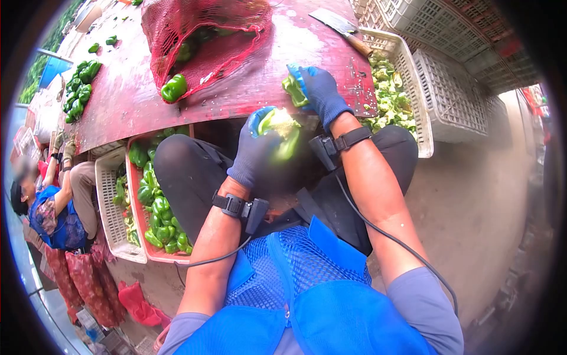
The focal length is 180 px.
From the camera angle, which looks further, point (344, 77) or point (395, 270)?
point (344, 77)

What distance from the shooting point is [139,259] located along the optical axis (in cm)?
56.1

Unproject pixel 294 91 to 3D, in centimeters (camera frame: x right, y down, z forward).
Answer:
(3.2, -21.0, 38.9)

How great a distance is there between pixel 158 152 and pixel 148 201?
41.5cm

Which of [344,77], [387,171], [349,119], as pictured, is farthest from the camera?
[344,77]

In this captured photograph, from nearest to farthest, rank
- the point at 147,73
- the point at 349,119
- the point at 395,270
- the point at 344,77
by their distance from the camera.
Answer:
the point at 395,270 → the point at 349,119 → the point at 344,77 → the point at 147,73

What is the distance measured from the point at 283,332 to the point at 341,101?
1.205 ft

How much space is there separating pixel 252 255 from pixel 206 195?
0.472ft

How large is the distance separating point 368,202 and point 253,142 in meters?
0.22

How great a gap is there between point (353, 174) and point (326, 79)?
18.7 cm

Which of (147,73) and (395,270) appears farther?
(147,73)

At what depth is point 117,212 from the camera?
0.70 metres

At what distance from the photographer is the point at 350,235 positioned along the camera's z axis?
35.0 cm

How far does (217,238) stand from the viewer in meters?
0.29

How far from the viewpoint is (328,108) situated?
29.5 cm

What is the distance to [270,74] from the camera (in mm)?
417

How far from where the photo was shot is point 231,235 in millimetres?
313

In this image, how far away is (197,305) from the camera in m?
0.21

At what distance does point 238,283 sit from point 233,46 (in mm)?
603

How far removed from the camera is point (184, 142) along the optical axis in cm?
31.2

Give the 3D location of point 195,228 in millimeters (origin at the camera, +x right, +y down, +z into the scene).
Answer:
(-181, 99, 347)

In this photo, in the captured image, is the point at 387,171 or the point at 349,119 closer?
the point at 387,171

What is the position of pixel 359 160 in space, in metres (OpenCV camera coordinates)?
(0.131, -0.034, 0.282)
